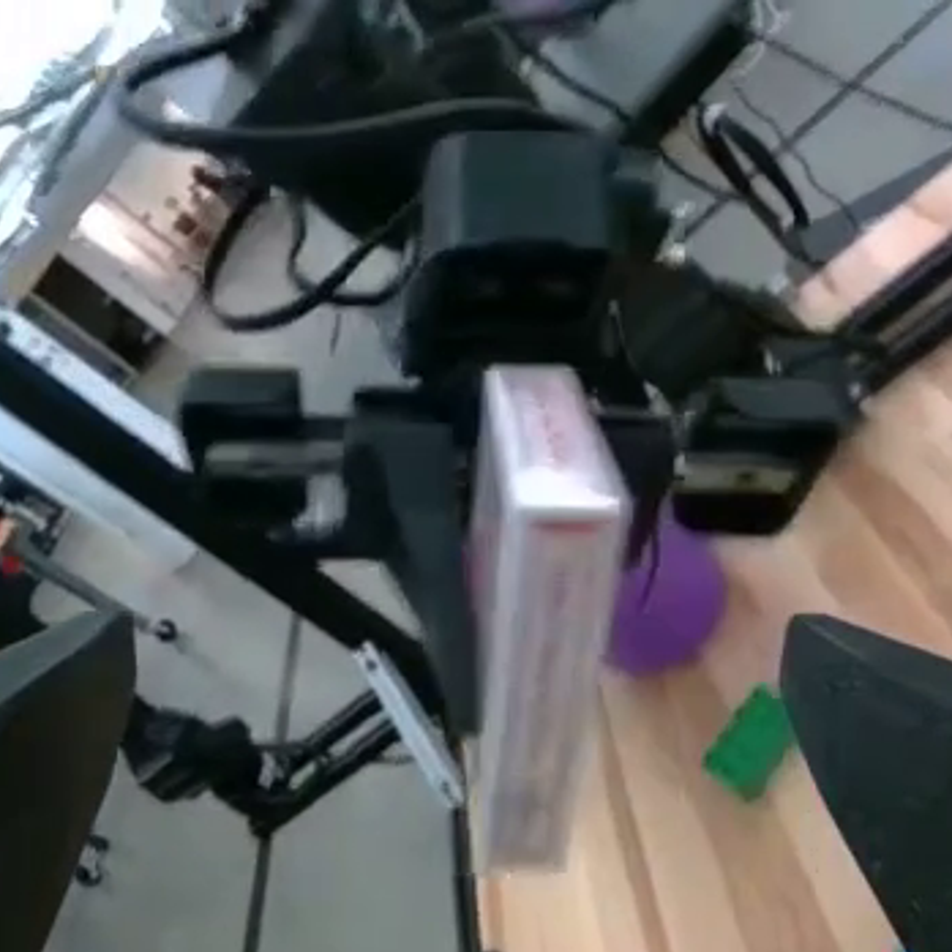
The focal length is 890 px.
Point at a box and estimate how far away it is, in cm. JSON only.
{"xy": [552, 506], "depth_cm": 14.9}
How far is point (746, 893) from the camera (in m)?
0.490
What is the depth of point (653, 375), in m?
0.632
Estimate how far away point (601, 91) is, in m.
1.026
